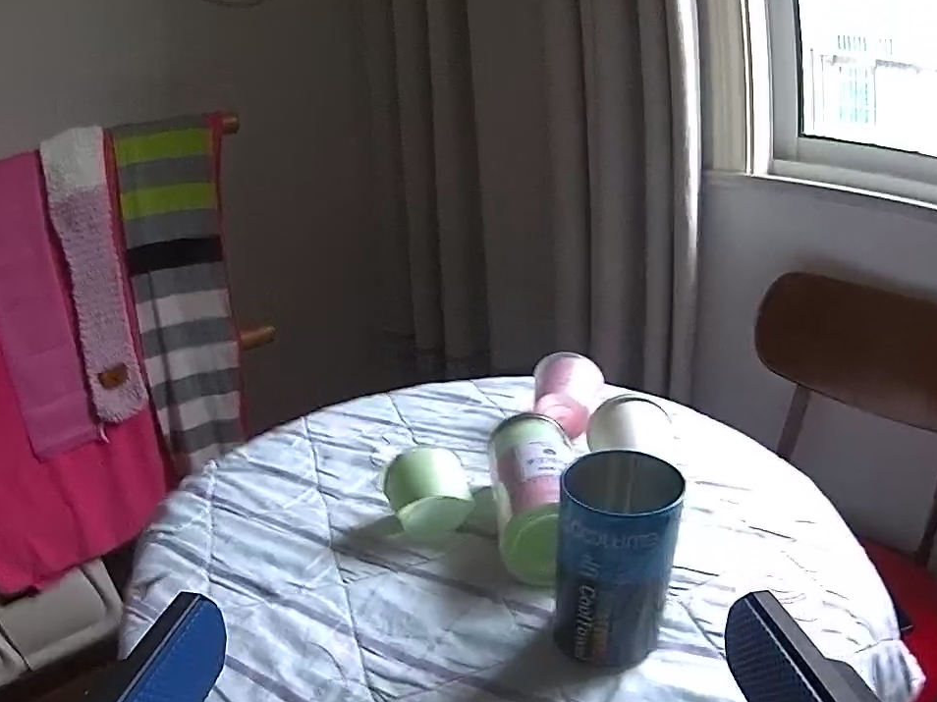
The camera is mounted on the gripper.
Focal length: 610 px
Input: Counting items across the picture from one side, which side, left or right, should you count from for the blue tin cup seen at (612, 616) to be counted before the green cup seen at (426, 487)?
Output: right
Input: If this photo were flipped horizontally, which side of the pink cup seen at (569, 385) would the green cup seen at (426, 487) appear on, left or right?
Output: right
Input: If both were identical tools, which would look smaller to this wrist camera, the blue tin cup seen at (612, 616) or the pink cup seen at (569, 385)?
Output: the pink cup
